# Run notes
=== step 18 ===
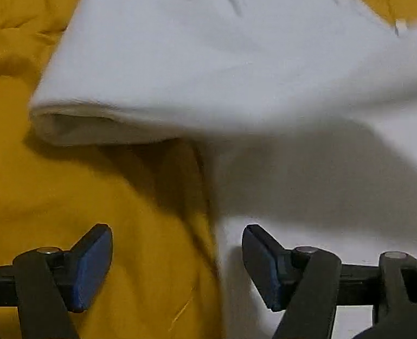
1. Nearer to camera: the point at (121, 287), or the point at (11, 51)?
point at (121, 287)
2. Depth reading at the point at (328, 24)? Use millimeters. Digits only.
373
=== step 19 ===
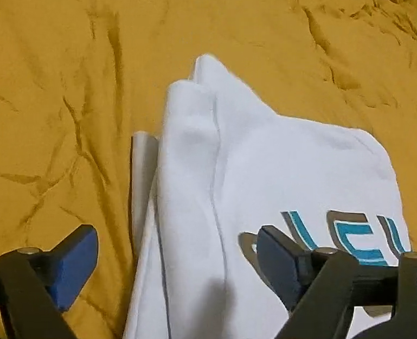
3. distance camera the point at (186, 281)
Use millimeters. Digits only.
182
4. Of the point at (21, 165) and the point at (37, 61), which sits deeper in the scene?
point at (37, 61)
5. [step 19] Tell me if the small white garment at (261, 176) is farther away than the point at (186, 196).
yep
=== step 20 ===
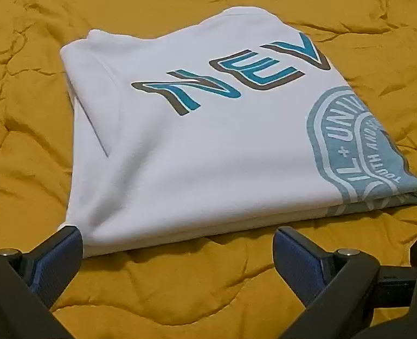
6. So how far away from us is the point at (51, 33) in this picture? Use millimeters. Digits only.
494
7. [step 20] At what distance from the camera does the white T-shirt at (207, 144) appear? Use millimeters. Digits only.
270
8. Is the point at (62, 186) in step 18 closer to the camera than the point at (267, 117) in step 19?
yep
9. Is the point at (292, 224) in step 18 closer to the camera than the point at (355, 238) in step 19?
yep
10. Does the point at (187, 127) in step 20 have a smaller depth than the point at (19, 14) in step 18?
nope
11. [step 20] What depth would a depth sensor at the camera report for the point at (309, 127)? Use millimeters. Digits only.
294
